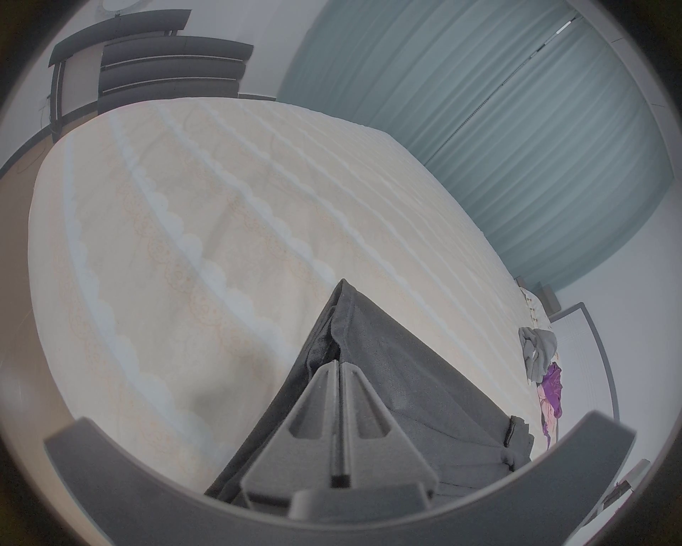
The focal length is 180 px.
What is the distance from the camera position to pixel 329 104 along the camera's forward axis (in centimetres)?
126.2

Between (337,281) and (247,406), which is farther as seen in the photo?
(337,281)

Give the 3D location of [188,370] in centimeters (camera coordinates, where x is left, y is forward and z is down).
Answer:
(8.8, 8.1, 5.6)

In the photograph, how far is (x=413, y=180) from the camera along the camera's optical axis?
1.873ft

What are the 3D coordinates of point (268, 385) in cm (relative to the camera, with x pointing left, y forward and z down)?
(4.6, 10.1, 7.1)

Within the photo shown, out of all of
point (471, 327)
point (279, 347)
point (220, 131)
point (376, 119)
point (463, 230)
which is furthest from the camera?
point (376, 119)

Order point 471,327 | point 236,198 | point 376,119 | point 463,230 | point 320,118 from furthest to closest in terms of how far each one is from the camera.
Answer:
1. point 376,119
2. point 463,230
3. point 320,118
4. point 471,327
5. point 236,198

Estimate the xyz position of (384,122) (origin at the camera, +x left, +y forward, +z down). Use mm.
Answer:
(-345, 1161, -1171)

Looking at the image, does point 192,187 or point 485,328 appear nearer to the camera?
point 192,187

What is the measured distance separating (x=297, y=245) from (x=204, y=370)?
12.4 centimetres

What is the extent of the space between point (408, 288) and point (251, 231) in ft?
0.63

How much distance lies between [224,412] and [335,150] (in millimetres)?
428

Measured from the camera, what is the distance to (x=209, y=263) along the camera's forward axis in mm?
116

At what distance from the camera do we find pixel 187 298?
98 millimetres

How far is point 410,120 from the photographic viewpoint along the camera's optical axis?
107.5cm

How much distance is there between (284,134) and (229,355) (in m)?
0.35

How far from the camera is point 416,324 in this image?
0.20m

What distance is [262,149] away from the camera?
0.22 metres

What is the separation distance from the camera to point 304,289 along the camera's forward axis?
150 millimetres

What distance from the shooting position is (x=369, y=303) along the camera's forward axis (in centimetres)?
17.4

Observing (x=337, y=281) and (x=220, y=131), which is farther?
(x=220, y=131)

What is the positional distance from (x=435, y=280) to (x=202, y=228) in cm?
31.1

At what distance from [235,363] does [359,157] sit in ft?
1.48
